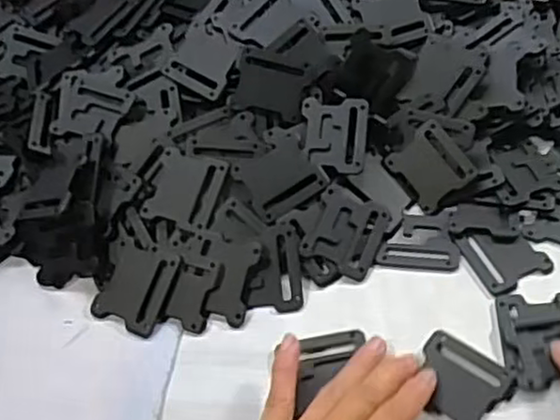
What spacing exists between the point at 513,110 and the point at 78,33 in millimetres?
323

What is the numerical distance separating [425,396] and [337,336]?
0.065m

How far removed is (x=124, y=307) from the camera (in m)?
0.419

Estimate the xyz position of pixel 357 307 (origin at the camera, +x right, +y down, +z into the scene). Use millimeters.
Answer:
(46, 57, 401)

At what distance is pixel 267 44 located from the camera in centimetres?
46.1

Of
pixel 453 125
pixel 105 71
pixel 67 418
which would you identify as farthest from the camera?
pixel 105 71

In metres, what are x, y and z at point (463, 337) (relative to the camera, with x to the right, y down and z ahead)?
(0.103, 0.072, 0.377)

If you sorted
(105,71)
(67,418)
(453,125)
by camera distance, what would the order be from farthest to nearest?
1. (105,71)
2. (453,125)
3. (67,418)

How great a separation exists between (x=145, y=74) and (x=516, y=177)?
0.847 feet

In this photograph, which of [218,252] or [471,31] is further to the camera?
[471,31]

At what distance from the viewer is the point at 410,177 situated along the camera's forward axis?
0.439 m

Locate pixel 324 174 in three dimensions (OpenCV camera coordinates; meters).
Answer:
(0.029, -0.023, 0.433)

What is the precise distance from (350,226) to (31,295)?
0.200m

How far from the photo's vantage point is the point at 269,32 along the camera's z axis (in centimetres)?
46.7

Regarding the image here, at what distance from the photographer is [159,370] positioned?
1.300 ft

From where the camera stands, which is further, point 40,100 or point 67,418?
point 40,100

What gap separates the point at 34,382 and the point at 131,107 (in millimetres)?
179

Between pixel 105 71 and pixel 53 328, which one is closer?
pixel 53 328

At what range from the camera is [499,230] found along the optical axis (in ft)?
1.341

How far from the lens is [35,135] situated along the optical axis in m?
0.473

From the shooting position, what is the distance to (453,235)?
1.368 feet

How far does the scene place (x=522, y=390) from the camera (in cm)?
35.3

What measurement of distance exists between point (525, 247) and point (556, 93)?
0.400ft
